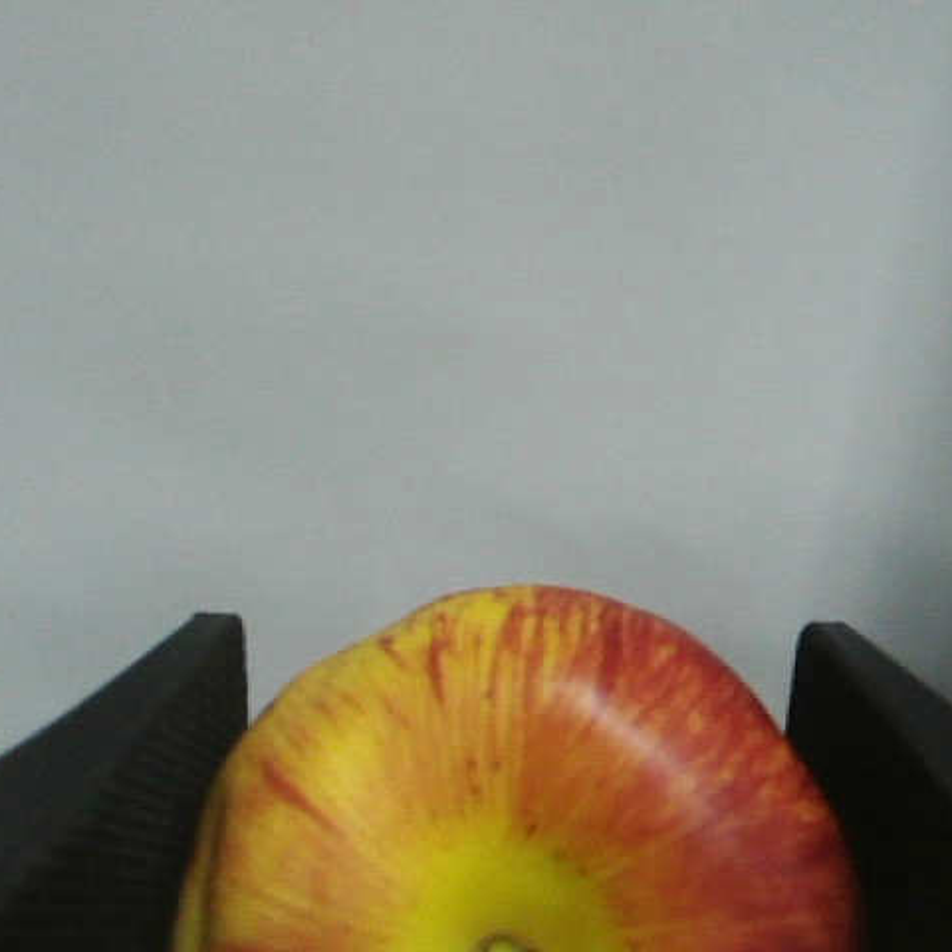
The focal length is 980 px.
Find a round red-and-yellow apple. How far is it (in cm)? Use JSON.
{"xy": [530, 768], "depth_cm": 8.9}
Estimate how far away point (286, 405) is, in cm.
20.4
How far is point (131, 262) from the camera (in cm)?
19.9
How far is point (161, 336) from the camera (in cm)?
20.2
